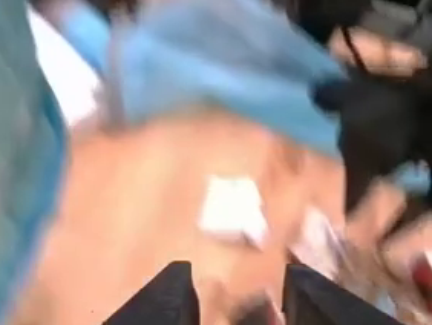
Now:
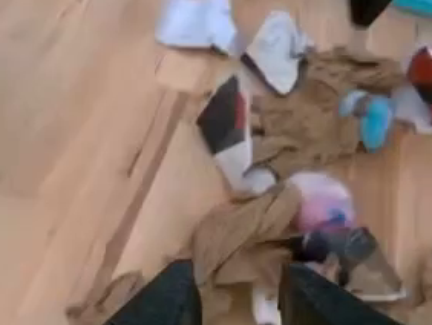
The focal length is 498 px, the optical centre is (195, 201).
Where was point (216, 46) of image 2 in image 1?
[247, 235]
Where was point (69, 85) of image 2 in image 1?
[124, 278]
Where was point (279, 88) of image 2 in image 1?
hidden
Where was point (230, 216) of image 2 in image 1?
out of view
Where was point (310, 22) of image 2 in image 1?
[327, 205]
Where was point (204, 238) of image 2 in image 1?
out of view
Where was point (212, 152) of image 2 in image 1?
out of view
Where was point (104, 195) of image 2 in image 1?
out of view
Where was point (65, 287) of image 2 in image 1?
out of view
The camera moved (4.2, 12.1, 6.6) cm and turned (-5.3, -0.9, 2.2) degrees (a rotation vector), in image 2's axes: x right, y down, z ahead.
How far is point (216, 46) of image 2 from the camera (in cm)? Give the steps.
In image 1: (247, 235)
Lens distortion: small
With the camera's turn undone = (247, 235) rotated by (5.3, 0.9, -2.2) degrees = (255, 187)
Shift in y = 187 - 46 = 141 px
Pixels from centre = 187 - 201 = -14 px
Depth = (focal length * move down - pixels from centre * move ahead) / shift = (498 * 12.1 - (-14) * 6.6) / 141 = (6025.8 - (-92.4)) / 141 = 6118.2 / 141 = 43.4 cm
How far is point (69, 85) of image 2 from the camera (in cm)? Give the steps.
In image 1: (124, 278)
Lens distortion: small
With the camera's turn undone = (124, 278) rotated by (5.3, 0.9, -2.2) degrees = (135, 234)
Shift in y = 234 - 85 = 149 px
Pixels from centre = 234 - 201 = 33 px
Depth = (focal length * move down - pixels from centre * move ahead) / shift = (498 * 12.1 - 33 * 6.6) / 149 = (6025.8 - 217.8) / 149 = 5808 / 149 = 39.0 cm
